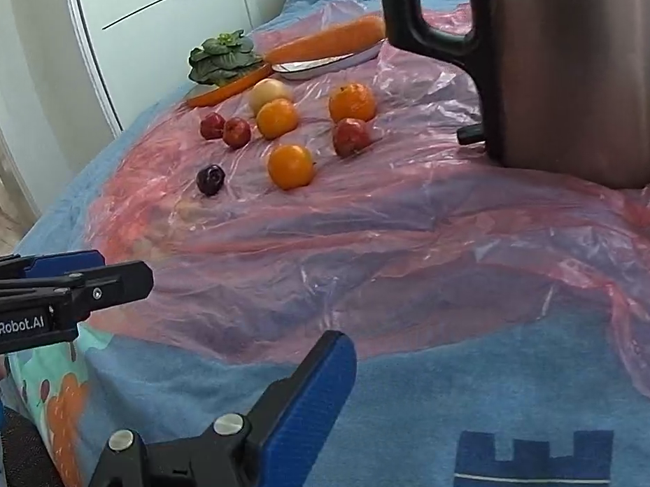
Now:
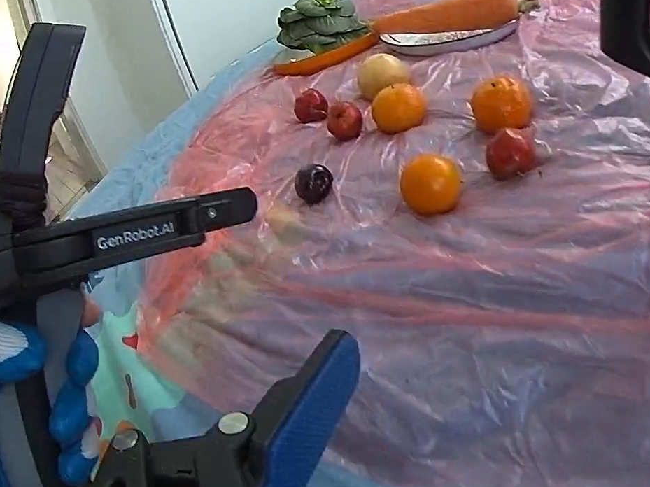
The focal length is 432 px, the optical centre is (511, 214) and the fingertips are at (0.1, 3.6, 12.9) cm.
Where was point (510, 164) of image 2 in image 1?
[348, 144]
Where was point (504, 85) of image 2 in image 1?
[351, 88]
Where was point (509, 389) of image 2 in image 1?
[321, 285]
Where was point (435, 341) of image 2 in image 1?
[278, 263]
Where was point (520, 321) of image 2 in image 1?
[336, 241]
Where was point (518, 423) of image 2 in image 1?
[326, 307]
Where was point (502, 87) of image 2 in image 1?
[349, 90]
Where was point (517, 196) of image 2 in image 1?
[352, 166]
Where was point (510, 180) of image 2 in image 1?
[349, 157]
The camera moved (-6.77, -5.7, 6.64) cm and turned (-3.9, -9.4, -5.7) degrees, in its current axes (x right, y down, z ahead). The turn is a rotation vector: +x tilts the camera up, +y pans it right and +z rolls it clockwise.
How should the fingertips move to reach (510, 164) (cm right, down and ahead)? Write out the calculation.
Same point in image 1: (348, 144)
Lens distortion: too large to triangulate
Depth by eye ≈ 27.0 cm
Right of the camera = (x - centre x) * depth / focal length = (510 - 511) * 27.0 / 432 = -0.1 cm
Down from the camera = (y - centre y) * depth / focal length = (164 - 214) * 27.0 / 432 = -3.1 cm
Offset = (right, down, depth) - fingertips = (-0.1, -3.1, 27.0) - (0.1, 3.6, 12.9) = (-0.2, -6.7, 14.1) cm
If I closed now, would that point be between the fingertips? no
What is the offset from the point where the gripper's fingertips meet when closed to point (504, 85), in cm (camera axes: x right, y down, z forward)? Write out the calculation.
Same point in image 1: (351, 88)
Lens distortion: too large to triangulate
Depth by eye ≈ 31.0 cm
Right of the camera ≈ -0.5 cm
Down from the camera ≈ -9.6 cm
Offset = (right, down, depth) - fingertips = (-0.5, -9.6, 31.0) - (0.1, 3.6, 12.9) = (-0.6, -13.2, 18.1) cm
If I closed now, would that point be between the fingertips? no
